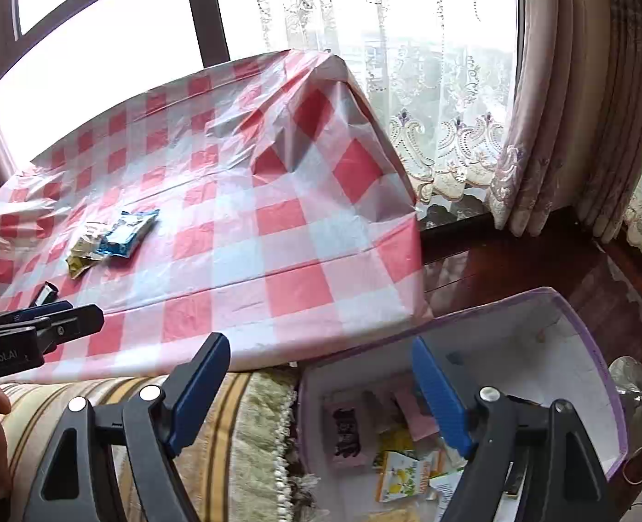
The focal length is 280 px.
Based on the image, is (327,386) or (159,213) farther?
(159,213)

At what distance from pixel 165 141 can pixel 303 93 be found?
1.127ft

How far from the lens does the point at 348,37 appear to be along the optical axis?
1.864 feet

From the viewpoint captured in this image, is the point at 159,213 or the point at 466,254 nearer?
the point at 159,213

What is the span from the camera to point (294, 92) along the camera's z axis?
13.42 inches

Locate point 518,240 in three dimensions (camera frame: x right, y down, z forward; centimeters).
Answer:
(91.4, -9.3, 108.3)

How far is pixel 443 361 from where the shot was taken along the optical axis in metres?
0.09

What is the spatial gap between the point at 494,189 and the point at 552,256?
47.4 centimetres

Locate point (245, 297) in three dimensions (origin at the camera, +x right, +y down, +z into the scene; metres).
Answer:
(-0.071, 0.034, 0.259)

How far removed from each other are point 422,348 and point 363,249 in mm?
186

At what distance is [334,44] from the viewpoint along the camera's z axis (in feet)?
1.90

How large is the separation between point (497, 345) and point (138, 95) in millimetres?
875

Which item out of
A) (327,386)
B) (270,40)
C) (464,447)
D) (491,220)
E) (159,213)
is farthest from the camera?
(491,220)

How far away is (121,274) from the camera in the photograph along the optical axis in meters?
0.30

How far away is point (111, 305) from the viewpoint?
26.7 cm

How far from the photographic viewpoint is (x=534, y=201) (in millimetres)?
833

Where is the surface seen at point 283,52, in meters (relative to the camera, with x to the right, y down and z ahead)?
(-0.082, -0.463, 0.503)

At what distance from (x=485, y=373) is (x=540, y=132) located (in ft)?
2.76

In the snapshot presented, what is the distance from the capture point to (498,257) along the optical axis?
1041 millimetres

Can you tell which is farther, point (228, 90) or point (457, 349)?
point (228, 90)

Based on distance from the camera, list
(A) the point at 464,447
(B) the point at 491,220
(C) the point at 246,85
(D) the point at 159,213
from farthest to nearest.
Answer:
1. (B) the point at 491,220
2. (C) the point at 246,85
3. (D) the point at 159,213
4. (A) the point at 464,447

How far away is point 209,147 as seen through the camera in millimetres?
472

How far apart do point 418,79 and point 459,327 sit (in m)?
0.80
